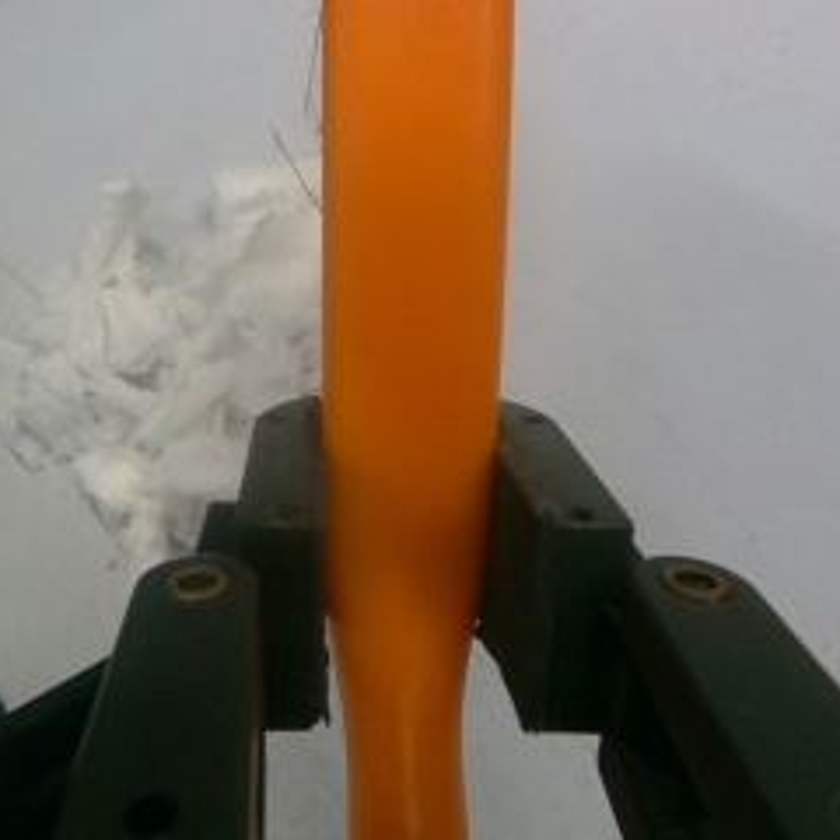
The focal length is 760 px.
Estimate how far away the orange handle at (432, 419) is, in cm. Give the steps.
Actual span ≈ 2.0 cm
Edges: (323, 419), (495, 420)
Span in the image = √((495 − 323)² + (420 − 419)²) = 172 px
Depth = focal length × actual span ÷ span in the image = 760 × 2.0 ÷ 172 = 8.8 cm
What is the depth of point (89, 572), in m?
0.218
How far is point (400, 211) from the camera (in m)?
0.084
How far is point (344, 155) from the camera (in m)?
0.084
